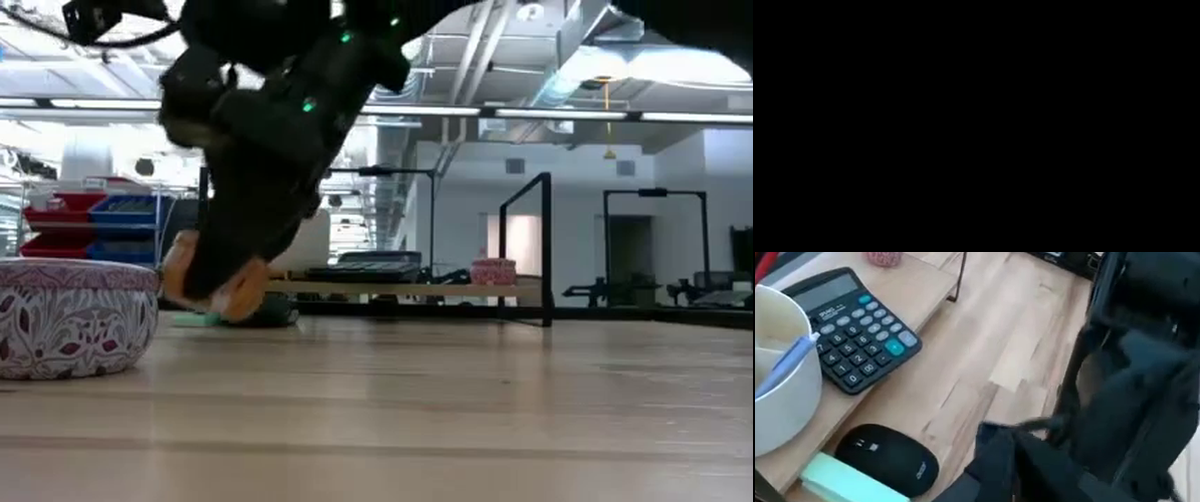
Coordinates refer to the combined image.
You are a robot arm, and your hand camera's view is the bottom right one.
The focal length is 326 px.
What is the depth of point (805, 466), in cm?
32.3
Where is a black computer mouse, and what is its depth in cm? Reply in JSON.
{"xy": [887, 460], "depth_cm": 35.4}
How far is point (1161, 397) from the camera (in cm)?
18.1
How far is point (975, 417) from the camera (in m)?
0.455
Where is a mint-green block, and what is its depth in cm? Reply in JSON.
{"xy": [852, 486], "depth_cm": 30.9}
